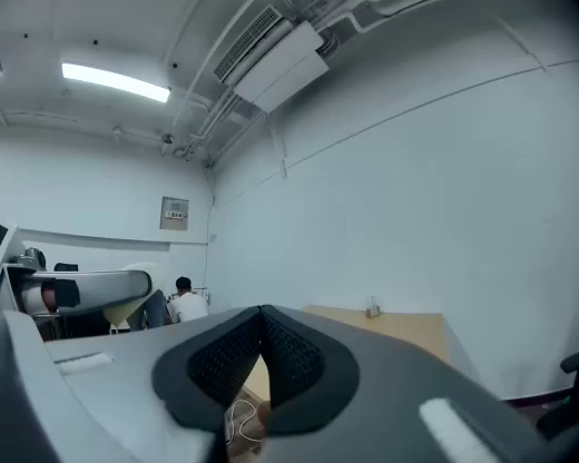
more distant: the point at (394,183) or the point at (235,255)	point at (235,255)
the point at (283,114) camera distance (feet)	5.8
the point at (339,184) distance to camera (feet)	4.3
